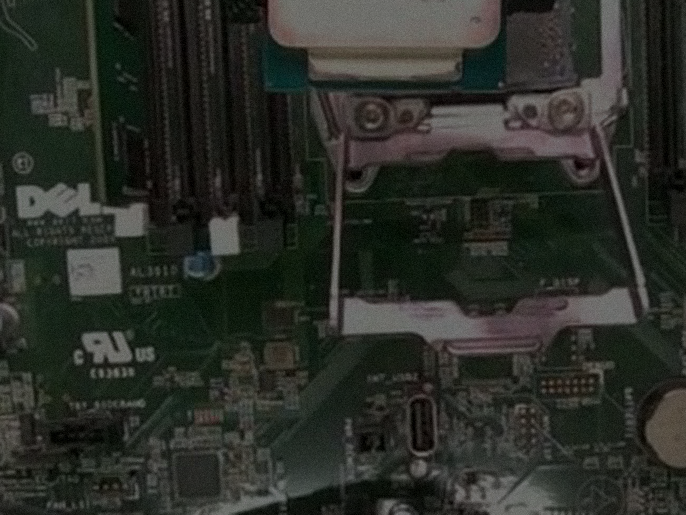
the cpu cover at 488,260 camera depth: 206 mm.
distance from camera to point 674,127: 198 mm.
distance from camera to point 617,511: 204 mm.
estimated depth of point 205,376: 214 mm.
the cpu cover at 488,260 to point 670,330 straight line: 49 mm.
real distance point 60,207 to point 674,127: 152 mm.
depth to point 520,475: 206 mm.
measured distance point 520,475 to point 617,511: 27 mm.
